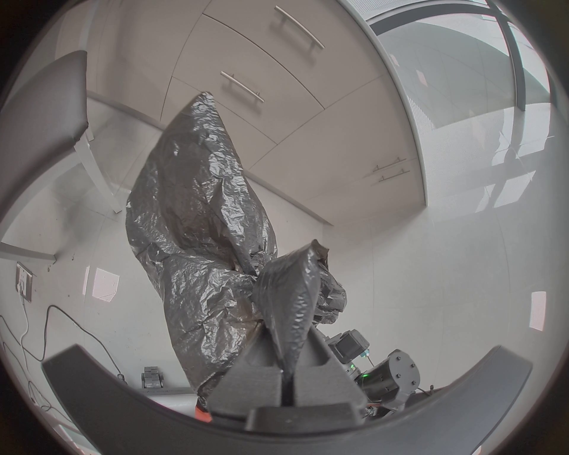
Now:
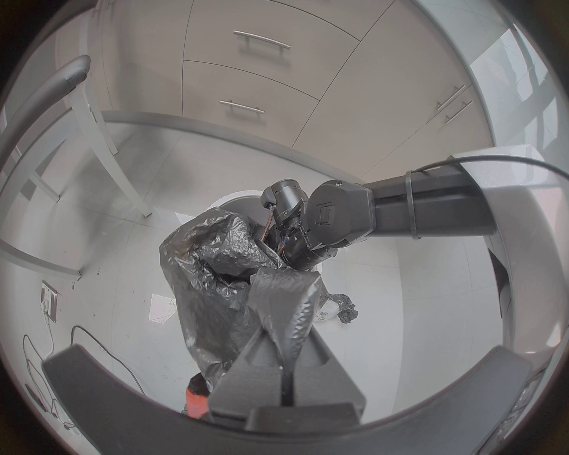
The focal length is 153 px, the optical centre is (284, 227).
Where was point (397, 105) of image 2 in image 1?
[340, 161]
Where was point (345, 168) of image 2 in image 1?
[289, 192]
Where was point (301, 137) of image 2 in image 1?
[257, 164]
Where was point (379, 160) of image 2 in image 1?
[318, 193]
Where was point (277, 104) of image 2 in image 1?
[242, 136]
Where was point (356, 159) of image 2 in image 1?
[299, 188]
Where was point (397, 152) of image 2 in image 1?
[334, 191]
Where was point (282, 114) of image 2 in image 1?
[245, 144]
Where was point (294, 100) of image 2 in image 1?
[257, 138]
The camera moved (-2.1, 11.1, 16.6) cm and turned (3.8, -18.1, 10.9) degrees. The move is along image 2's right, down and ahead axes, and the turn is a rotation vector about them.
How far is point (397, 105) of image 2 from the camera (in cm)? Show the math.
Same point in image 1: (340, 161)
Lens distortion: too large to triangulate
Depth by eye ≈ 35.1 cm
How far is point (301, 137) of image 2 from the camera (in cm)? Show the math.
Same point in image 1: (257, 164)
Lens distortion: too large to triangulate
Depth by eye ≈ 54.7 cm
